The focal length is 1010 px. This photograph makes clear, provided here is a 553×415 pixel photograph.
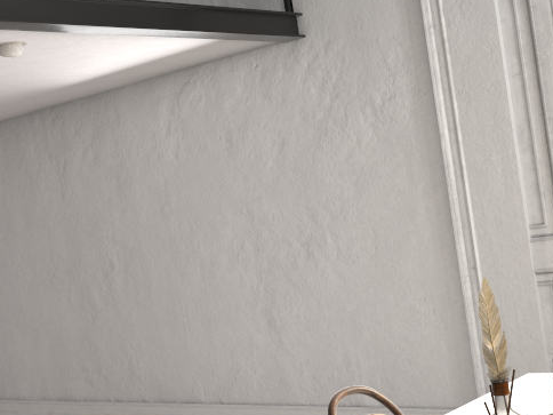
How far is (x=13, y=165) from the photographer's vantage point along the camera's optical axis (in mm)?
8254

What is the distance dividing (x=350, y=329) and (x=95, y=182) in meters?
2.47

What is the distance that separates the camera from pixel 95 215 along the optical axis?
7674 millimetres

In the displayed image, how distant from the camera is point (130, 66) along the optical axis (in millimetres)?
6470

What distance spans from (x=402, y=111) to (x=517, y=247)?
3.38ft

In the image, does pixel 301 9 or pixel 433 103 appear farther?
pixel 301 9

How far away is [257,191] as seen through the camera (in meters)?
6.64

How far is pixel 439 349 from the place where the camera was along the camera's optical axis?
589cm

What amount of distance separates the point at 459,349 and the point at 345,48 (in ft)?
6.22

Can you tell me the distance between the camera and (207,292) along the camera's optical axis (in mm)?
7014

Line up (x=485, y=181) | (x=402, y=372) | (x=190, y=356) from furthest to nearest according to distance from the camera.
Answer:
1. (x=190, y=356)
2. (x=402, y=372)
3. (x=485, y=181)

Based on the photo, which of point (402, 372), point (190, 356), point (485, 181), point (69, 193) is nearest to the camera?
point (485, 181)

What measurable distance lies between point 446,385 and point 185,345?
2.09 metres

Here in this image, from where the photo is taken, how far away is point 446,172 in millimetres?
5700

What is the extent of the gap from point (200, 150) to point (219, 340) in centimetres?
132

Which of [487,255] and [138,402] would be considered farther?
[138,402]

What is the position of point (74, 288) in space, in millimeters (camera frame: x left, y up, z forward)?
(1586, -638, 7911)

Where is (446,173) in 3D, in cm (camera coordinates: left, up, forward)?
(-95, 19, 570)

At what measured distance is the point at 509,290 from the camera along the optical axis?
18.3ft

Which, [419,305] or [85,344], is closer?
[419,305]

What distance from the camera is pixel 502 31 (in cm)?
551

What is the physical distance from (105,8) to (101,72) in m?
1.46

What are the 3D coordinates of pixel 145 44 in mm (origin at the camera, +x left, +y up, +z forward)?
(741, 924, 5734)
